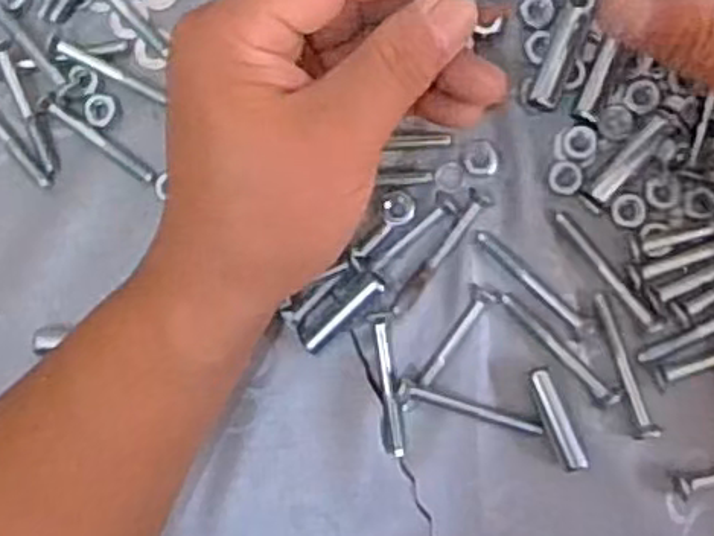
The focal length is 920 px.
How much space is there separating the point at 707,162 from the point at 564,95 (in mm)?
58

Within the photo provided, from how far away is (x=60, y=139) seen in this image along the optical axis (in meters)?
0.37

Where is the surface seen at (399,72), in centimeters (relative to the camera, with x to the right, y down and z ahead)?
(1.3, -5.8, 27.4)

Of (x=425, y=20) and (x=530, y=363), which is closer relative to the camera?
(x=425, y=20)

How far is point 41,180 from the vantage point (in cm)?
37.3

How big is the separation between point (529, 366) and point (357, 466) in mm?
76

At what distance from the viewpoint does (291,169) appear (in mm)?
261

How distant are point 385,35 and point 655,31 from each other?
77mm

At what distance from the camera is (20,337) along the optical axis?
0.37 metres

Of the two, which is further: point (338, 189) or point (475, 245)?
point (475, 245)

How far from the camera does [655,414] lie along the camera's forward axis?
1.123 ft

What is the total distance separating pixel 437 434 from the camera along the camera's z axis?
0.35 metres

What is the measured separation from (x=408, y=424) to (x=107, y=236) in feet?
0.47

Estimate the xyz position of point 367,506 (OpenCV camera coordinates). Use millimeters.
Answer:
(4, 92, 354)

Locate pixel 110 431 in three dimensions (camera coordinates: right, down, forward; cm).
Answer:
(-8.0, 5.3, 29.6)

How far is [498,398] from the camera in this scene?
0.35 metres

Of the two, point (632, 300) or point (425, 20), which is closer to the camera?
point (425, 20)

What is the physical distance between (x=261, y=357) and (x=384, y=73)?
0.457ft

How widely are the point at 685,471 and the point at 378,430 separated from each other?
0.12m

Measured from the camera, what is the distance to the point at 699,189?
339 millimetres

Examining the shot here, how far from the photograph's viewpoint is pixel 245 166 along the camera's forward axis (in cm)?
26.3
